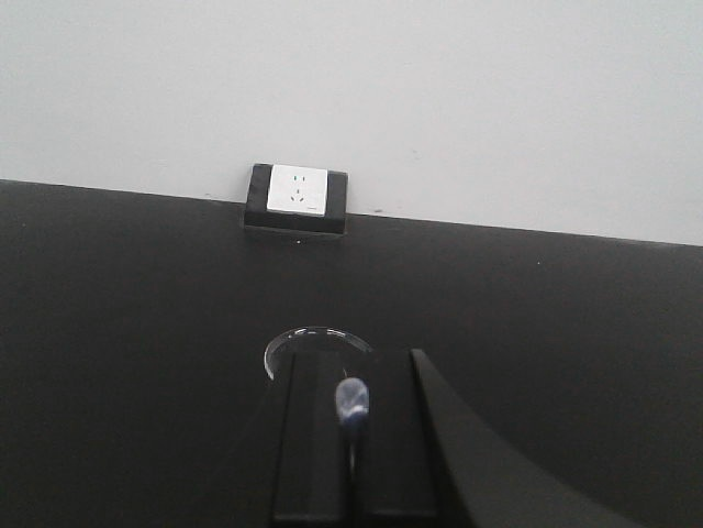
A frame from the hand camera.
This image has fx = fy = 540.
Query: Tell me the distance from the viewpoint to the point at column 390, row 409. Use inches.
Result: About 3.6 in.
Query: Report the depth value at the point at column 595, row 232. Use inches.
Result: It's roughly 35.5 in from the lens.
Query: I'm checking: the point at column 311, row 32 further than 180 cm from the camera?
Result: No
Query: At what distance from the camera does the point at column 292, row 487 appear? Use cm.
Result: 7.8 cm, roughly.
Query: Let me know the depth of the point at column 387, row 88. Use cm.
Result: Maybe 79.2 cm.
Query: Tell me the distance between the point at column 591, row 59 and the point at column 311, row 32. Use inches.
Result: ~15.8 in
